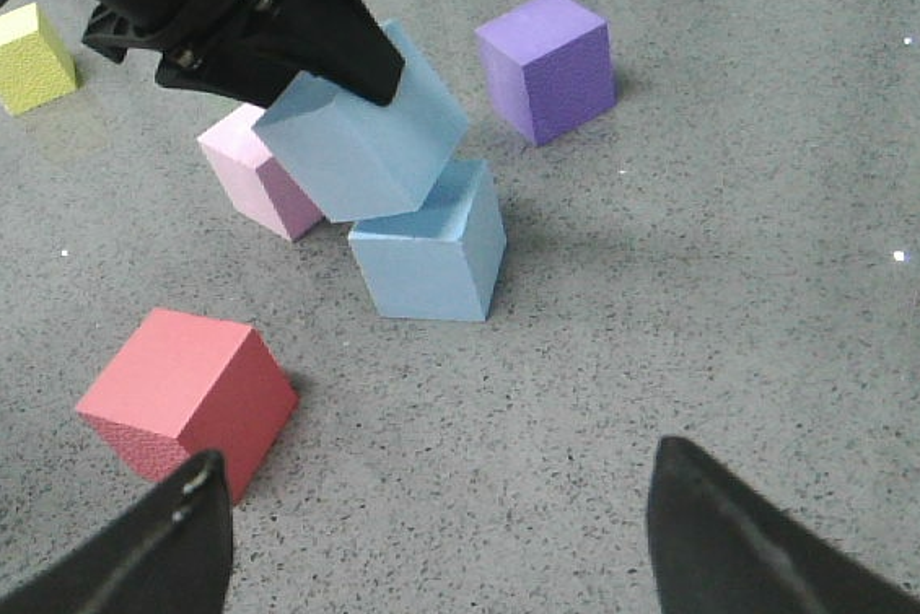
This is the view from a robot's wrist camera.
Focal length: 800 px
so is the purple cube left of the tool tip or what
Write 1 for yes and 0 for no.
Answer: 0
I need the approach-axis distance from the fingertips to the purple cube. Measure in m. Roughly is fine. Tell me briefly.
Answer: Approx. 0.39 metres.
